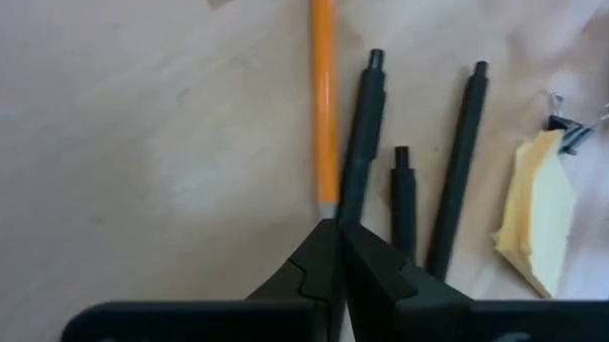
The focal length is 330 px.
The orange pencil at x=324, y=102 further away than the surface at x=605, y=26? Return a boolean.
false
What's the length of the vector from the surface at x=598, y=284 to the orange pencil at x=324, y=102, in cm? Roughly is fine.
30 cm
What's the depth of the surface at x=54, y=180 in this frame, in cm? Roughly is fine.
8 cm
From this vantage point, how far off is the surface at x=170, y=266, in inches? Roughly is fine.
4 in
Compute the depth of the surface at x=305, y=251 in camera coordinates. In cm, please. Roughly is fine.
8 cm
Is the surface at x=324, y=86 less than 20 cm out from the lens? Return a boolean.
true
